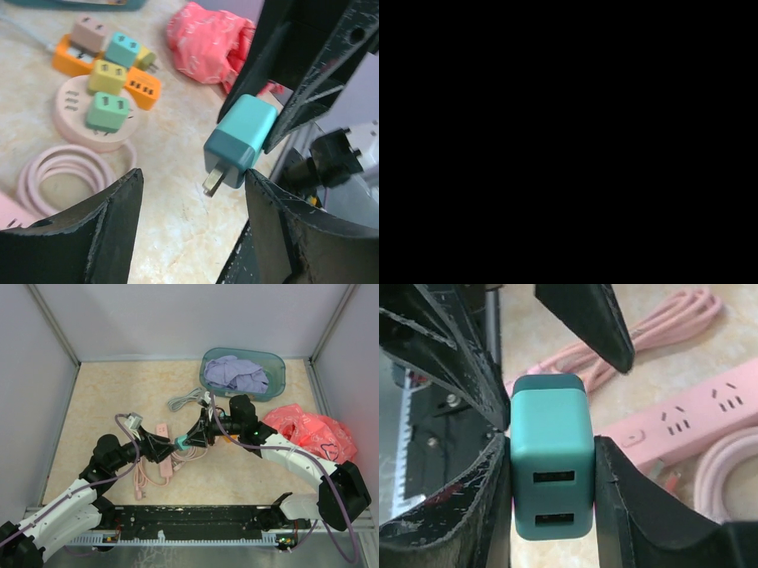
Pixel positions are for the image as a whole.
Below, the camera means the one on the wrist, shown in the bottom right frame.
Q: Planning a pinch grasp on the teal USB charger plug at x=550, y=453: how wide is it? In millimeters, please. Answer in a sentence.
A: The estimated width of the teal USB charger plug at x=550, y=453 is 24 millimetres.
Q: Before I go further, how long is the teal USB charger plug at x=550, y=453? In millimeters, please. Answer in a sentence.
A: The overall length of the teal USB charger plug at x=550, y=453 works out to 54 millimetres.
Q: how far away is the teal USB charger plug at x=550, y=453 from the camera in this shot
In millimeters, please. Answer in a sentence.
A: From the viewpoint of this photo, the teal USB charger plug at x=550, y=453 is 125 millimetres away.
